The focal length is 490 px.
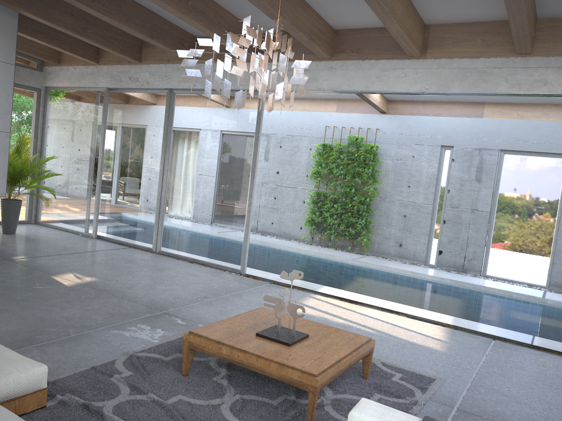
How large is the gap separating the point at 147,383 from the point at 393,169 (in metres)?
7.97

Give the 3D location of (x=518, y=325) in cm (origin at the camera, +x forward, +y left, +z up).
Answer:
(643, -314, -152)

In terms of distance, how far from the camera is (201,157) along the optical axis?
25.3ft

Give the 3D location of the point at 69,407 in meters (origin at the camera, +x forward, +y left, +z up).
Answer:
(2.99, 1.30, -1.21)

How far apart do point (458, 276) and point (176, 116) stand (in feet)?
19.5

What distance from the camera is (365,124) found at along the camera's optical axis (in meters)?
10.7

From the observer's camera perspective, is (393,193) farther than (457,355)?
Yes

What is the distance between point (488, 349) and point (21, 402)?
436 centimetres

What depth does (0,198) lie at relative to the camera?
30.2 ft

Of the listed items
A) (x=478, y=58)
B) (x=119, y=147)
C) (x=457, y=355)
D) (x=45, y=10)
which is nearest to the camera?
(x=457, y=355)

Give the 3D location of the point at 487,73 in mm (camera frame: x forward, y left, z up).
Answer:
(5432, -2300, 1528)

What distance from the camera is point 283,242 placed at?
11.1m

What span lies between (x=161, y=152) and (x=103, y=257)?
1.99 metres

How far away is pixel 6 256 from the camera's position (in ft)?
22.1

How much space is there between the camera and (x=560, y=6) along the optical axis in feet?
15.9

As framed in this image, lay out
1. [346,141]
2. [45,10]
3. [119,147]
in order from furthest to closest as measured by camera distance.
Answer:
1. [346,141]
2. [119,147]
3. [45,10]

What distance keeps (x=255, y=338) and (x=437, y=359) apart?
2006 mm

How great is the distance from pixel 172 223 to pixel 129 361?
4.44m

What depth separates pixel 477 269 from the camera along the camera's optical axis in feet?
31.2

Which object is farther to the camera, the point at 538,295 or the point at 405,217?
the point at 405,217

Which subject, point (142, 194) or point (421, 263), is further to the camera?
point (421, 263)

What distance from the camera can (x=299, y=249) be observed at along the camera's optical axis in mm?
10412

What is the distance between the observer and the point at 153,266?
7.19 meters
